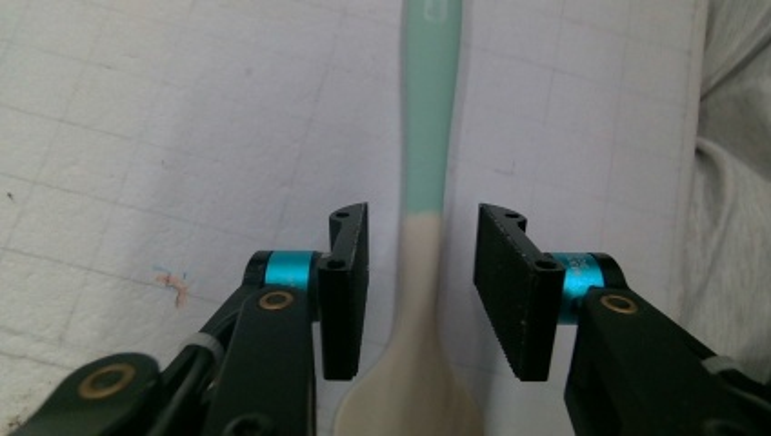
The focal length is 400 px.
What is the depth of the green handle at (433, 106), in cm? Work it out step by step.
Physical size ≈ 1.5 cm
Opposite edges: (406, 106), (452, 107)
Apparent size = sqrt((452 - 406)^2 + (107 - 106)^2) = 46 px
Distance = focal length * physical size / apparent size = 400 * 1.5 / 46 = 13.0 cm
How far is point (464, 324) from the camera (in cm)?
11.3
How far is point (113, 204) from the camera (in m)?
0.113
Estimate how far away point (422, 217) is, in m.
0.118
